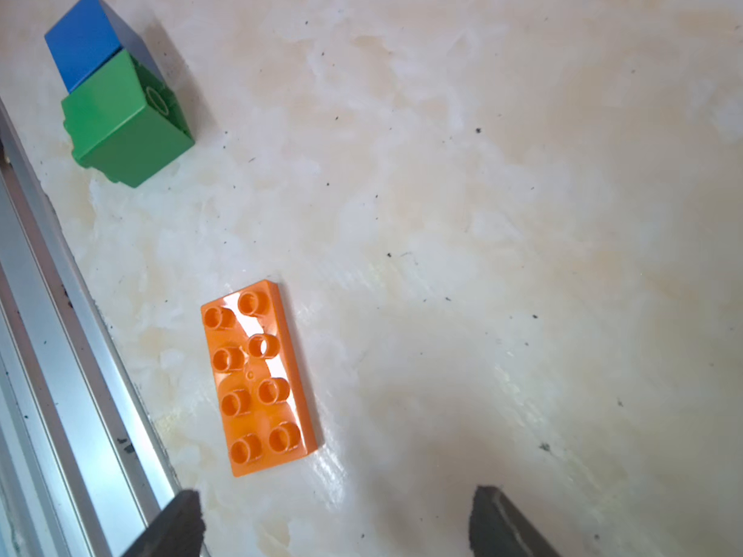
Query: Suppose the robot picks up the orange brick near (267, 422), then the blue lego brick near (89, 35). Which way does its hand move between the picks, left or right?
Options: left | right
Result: left
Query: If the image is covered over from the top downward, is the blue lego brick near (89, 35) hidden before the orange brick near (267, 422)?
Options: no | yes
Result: yes
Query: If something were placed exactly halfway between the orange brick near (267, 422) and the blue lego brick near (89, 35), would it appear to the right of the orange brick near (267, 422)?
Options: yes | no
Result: no
